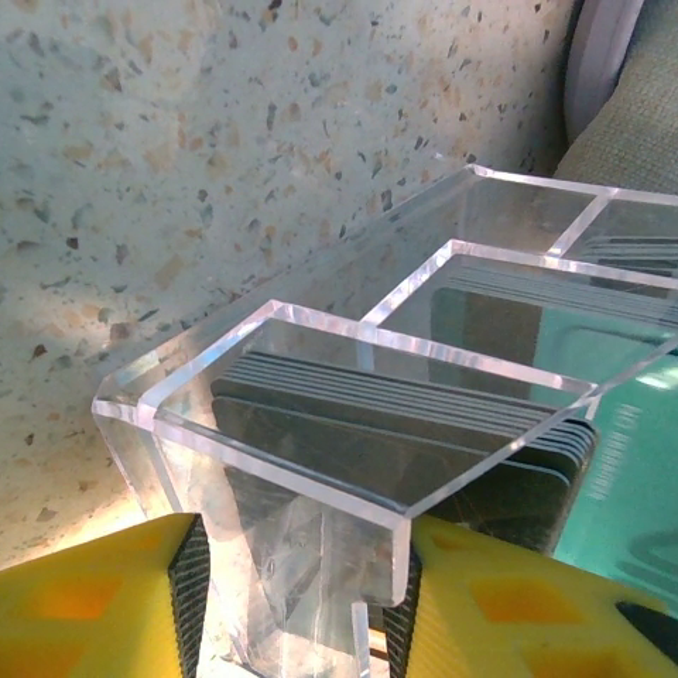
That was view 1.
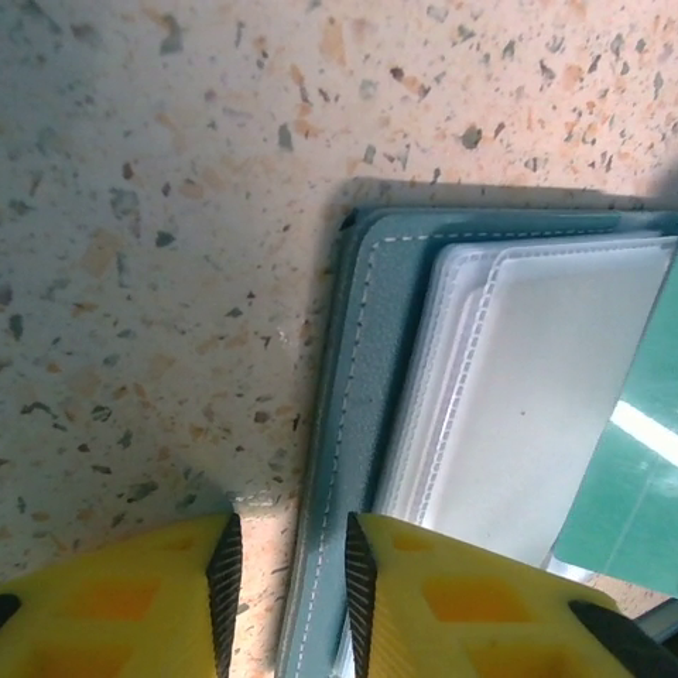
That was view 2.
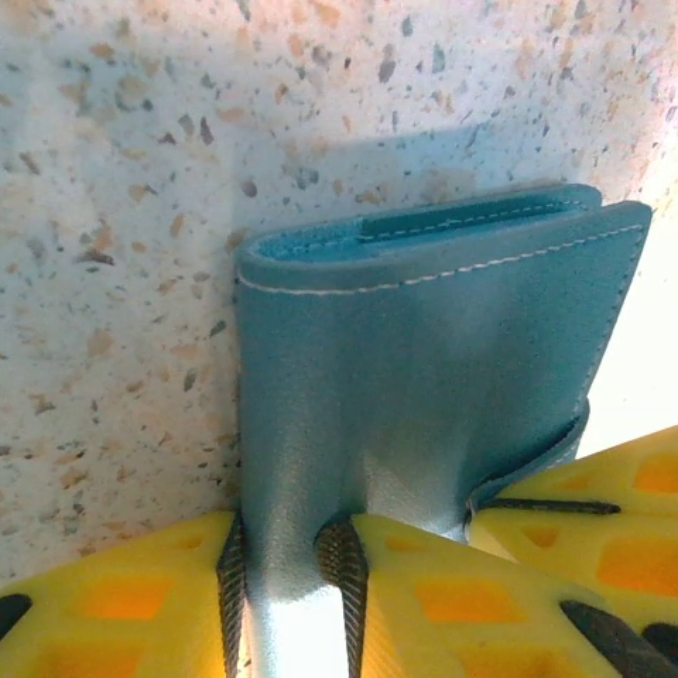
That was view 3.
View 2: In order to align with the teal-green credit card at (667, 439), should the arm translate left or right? Confirmed: right.
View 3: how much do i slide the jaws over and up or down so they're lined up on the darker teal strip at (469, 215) Correction is 28 mm right and 50 mm up.
